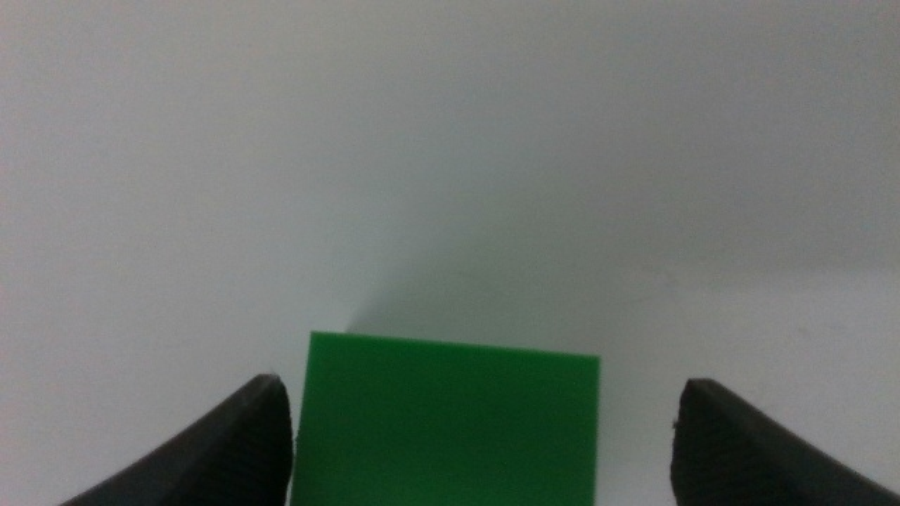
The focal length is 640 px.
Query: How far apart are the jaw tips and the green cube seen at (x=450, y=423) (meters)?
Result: 0.014 meters
